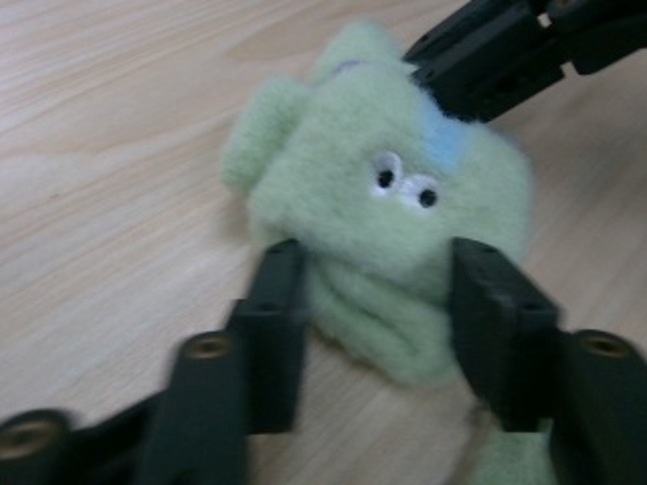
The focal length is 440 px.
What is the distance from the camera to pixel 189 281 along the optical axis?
11.5 cm

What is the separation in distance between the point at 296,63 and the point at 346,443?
0.124m

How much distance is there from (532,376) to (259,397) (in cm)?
4.5

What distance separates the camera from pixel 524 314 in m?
0.067

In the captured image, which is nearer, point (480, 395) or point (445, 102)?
point (480, 395)

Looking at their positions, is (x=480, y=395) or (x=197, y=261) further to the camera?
(x=197, y=261)

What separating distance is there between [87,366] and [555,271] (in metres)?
0.130

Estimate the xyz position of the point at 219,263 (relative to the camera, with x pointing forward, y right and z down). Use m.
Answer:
(0.118, -0.028, 0.006)

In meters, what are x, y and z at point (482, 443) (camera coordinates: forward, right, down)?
(0.106, 0.039, 0.050)

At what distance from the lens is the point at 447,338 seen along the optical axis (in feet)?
0.303

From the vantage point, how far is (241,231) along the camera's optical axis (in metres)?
0.124

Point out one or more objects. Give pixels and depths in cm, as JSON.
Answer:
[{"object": "fuzzy green plush toy", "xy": [391, 217], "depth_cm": 10.7}]

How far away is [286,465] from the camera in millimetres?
99

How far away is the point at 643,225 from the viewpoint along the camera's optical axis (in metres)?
0.146

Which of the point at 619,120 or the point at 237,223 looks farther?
the point at 619,120

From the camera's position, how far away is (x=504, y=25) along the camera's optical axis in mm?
109

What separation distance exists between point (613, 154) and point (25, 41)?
0.678ft

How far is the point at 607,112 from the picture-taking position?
0.170 m
